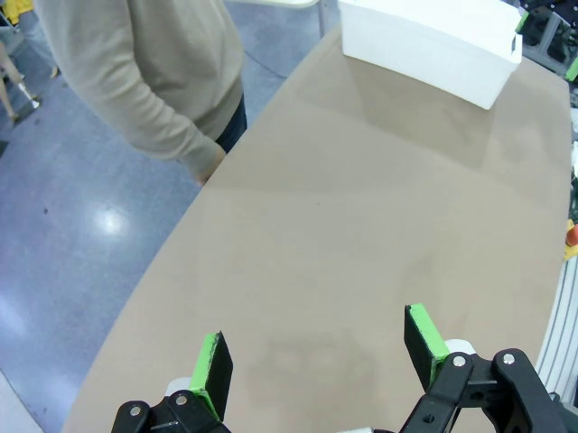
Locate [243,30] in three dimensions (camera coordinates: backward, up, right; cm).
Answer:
(-208.7, 139.8, -34.6)

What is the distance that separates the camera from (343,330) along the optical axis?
0.417 m

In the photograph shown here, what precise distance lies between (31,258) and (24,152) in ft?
3.293

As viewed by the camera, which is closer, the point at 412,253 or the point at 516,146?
the point at 412,253

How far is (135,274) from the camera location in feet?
4.842

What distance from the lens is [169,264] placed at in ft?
1.563

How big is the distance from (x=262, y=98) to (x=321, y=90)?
1.306 meters

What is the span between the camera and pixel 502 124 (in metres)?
0.524

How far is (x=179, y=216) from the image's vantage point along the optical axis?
1.564 metres

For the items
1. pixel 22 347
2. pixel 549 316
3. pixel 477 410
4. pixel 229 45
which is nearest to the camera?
pixel 477 410

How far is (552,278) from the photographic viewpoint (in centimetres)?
40.4

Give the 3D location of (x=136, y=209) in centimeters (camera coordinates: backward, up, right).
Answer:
(-160.9, 6.7, -81.6)

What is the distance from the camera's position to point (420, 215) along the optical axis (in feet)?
1.543

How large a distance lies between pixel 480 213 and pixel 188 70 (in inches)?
21.95

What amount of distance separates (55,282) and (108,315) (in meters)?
0.460

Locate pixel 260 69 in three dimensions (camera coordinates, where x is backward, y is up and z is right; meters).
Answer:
(-1.883, 0.947, -0.189)

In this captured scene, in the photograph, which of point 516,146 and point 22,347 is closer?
point 516,146

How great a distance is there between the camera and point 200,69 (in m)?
0.544

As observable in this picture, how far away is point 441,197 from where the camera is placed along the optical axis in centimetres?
47.8

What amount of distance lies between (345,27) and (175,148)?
39.7 cm

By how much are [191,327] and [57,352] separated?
154.3cm

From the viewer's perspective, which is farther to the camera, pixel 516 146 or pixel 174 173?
pixel 174 173

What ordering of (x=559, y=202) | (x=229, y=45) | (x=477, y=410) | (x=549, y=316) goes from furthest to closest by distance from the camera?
(x=229, y=45) → (x=559, y=202) → (x=549, y=316) → (x=477, y=410)
